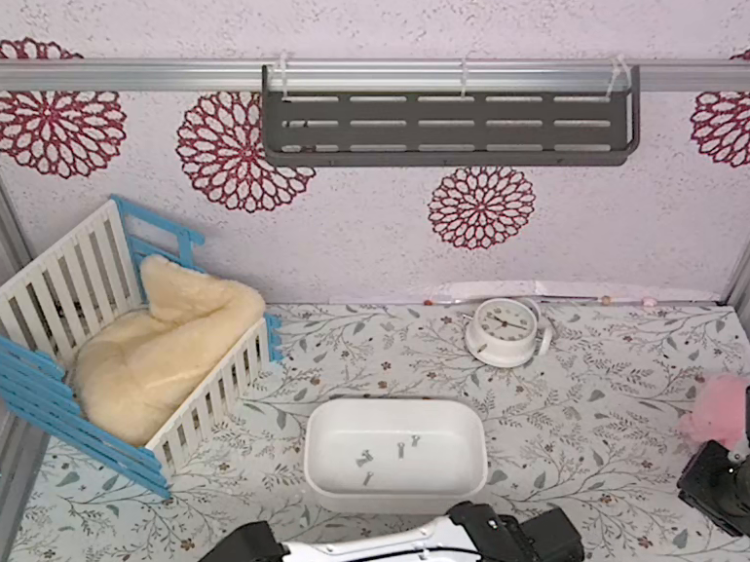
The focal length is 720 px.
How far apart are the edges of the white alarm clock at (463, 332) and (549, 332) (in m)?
0.14
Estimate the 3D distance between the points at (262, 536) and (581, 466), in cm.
65.4
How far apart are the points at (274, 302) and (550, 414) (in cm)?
50.1
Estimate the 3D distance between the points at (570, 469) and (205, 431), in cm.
52.9
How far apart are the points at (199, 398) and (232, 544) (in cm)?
51.2
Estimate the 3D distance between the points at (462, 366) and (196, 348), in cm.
41.7
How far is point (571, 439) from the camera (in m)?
1.07
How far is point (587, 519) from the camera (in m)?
0.99
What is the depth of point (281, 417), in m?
1.10
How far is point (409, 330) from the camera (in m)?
1.22
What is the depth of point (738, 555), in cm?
95.2
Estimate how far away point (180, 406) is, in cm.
98.9
